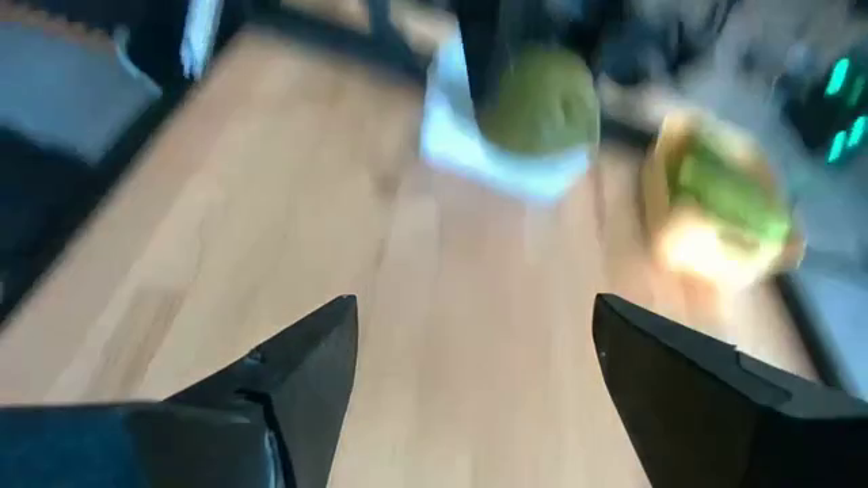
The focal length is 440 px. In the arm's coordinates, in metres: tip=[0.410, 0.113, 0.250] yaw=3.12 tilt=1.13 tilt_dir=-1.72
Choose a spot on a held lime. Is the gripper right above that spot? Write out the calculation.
Held lime: pixel (539, 100)
Where the gripper would land: below the picture
Error right in the picture ≈ 0.040 m
Error up in the picture ≈ 0.128 m
Picture right, in the arm's axes = (cos(yaw), sin(yaw)) = (cos(3.12), sin(3.12)) = (-1.000, 0.022)
Picture up, in the arm's axes = (-sin(yaw), cos(yaw)) = (-0.022, -1.000)
Move = error right × picture right + error up × picture up = 0.040 × (-1.000, 0.022) + 0.128 × (-0.022, -1.000) = (-0.043, -0.127) m
Goal = tip + move = (0.410, 0.113) + (-0.043, -0.127) = (0.367, -0.014) m
Distance to move = √((-0.043)² + (-0.127)²) = 0.134 m
Lined up (within 0.02 m)? 0.134 ≥ 0.02, so no
